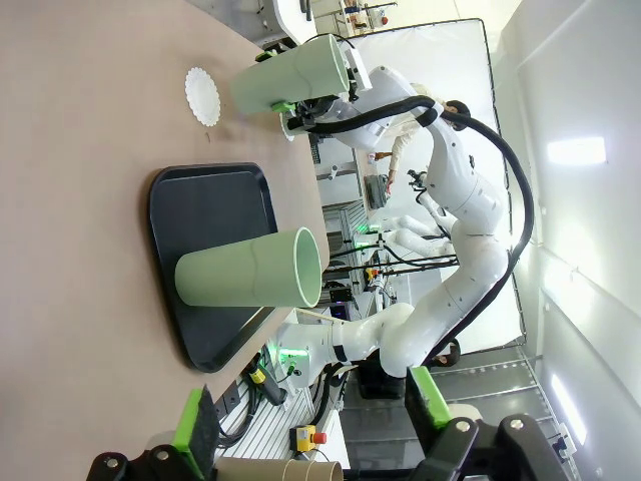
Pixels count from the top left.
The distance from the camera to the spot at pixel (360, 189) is 86 inches.
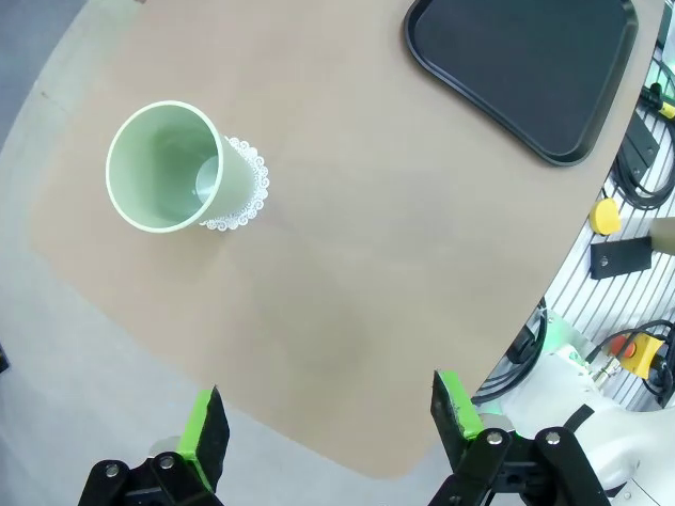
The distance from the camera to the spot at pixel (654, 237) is 21 inches.
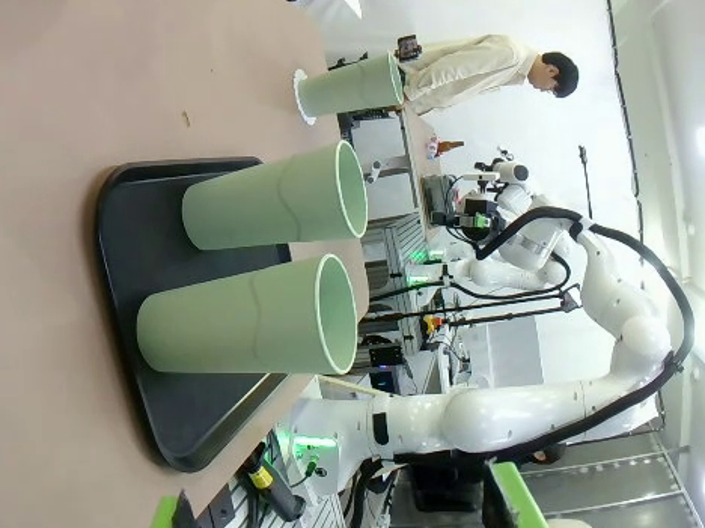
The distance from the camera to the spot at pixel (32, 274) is 12 inches.
